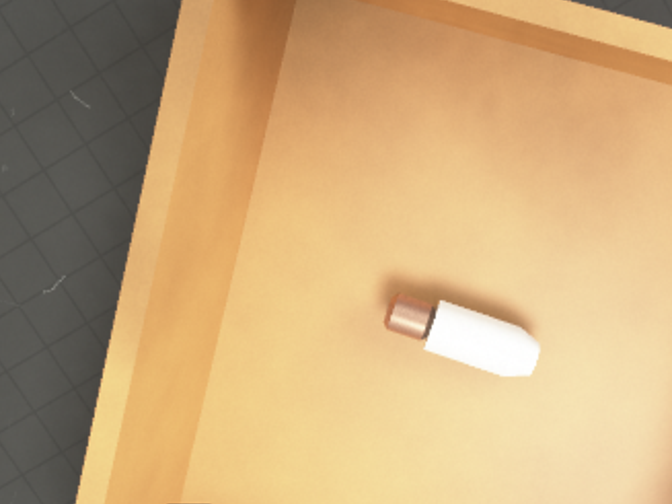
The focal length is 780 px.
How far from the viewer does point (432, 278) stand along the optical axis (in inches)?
9.46

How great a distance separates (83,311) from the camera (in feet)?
0.87

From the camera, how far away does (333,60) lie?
9.13 inches

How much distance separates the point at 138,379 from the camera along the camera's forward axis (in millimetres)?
191

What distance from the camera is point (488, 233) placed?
234 millimetres

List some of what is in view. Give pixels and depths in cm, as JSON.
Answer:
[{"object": "plug", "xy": [465, 336], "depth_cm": 22.7}, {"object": "bin", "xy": [553, 221], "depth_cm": 23.0}]

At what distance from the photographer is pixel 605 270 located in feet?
0.76

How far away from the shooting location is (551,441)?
24.4cm

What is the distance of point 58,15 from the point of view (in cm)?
24.6
